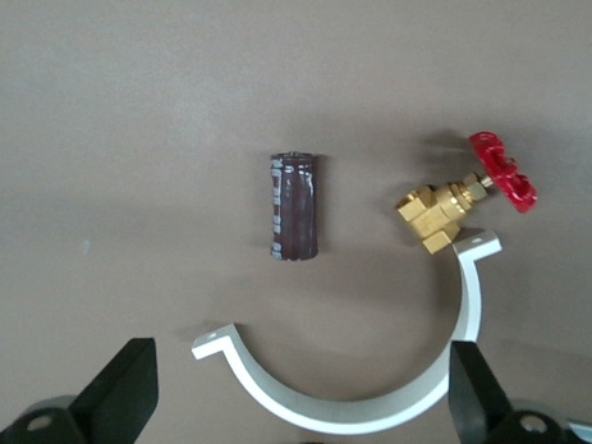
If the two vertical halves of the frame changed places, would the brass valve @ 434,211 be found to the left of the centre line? Yes.
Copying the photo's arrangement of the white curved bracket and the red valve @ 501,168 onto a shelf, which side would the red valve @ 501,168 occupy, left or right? Right.
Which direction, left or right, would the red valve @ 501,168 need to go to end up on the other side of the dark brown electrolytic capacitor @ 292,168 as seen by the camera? Left.
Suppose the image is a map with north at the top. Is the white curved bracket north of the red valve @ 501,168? No.
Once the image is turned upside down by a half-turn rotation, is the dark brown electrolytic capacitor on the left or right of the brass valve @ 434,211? Right.
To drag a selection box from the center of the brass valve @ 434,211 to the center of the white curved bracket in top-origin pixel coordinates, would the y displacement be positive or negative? Positive.
